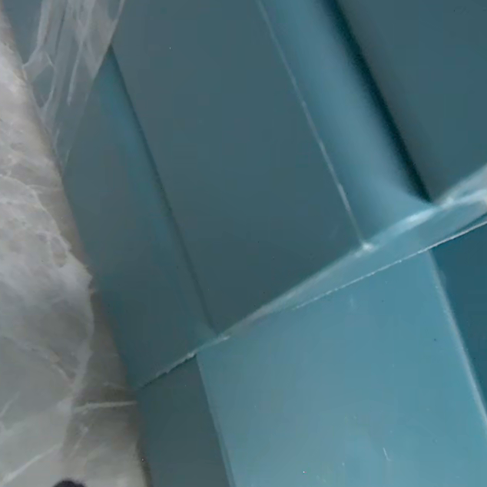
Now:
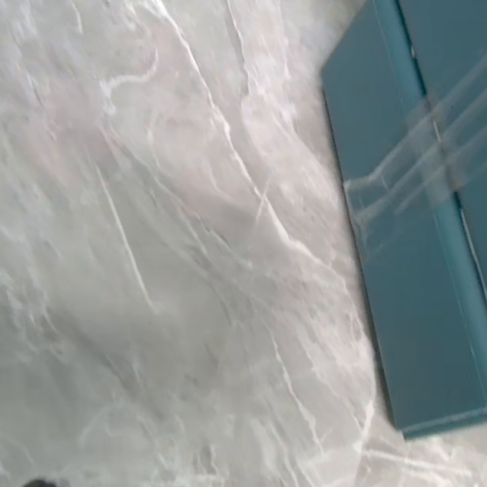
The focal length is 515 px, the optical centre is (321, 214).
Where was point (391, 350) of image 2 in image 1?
[99, 271]
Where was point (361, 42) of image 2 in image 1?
out of view
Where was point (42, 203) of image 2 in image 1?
out of view
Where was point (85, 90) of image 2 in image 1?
out of view
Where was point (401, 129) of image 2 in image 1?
out of view
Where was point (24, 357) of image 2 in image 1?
out of view
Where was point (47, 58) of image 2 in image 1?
out of view
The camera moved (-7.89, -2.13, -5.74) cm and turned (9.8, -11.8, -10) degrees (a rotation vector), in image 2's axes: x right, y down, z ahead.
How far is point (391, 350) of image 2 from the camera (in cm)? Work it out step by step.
Same point in image 1: (99, 271)
Lens distortion: small, but non-square pixels can throw off triangulation
Depth by eye ≈ 24.8 cm
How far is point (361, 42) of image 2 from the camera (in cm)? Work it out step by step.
Same point in image 1: out of view, so can't triangulate
Depth by eye ≈ 28.2 cm
